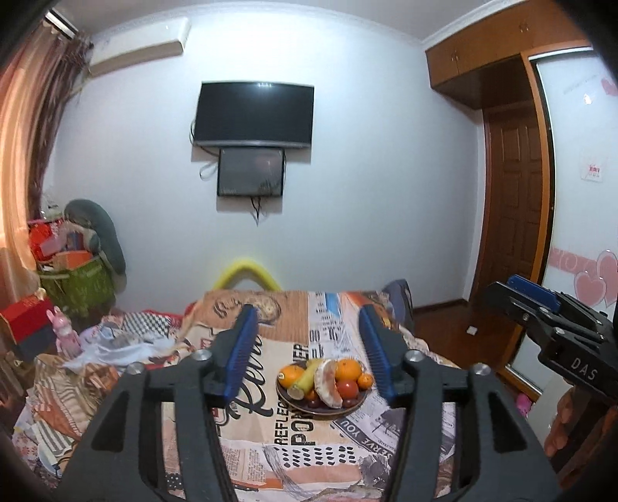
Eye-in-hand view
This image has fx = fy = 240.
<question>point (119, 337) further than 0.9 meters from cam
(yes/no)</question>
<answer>No.</answer>
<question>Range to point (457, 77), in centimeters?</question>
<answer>117.3 centimeters.</answer>
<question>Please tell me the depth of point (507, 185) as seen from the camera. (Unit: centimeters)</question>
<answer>149.4 centimeters.</answer>
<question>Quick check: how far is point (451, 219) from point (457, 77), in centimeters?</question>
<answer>122.7 centimeters.</answer>
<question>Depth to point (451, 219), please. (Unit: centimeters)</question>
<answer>181.0 centimeters.</answer>
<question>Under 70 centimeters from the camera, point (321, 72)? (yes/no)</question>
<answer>No.</answer>
